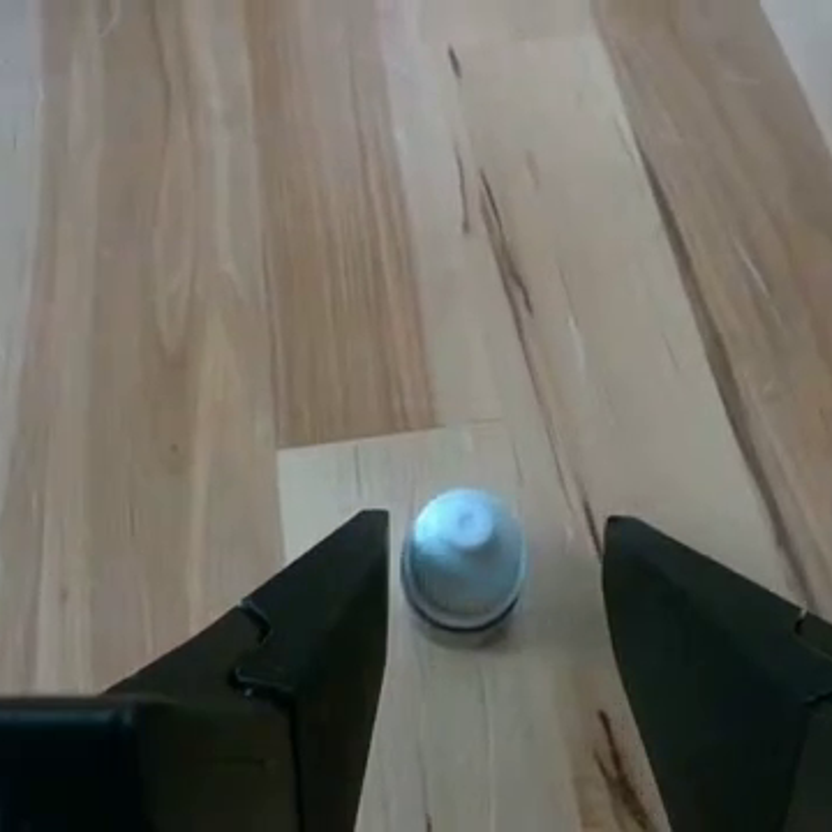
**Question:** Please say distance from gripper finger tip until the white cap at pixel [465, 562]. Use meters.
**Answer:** around 0.007 meters

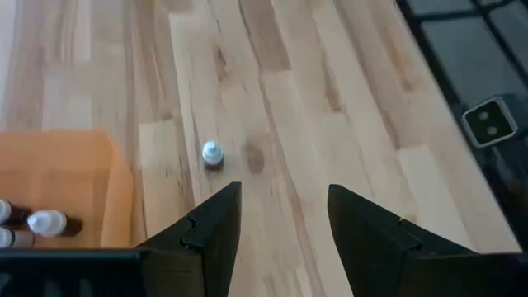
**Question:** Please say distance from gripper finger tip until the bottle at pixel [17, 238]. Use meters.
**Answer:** around 0.230 meters

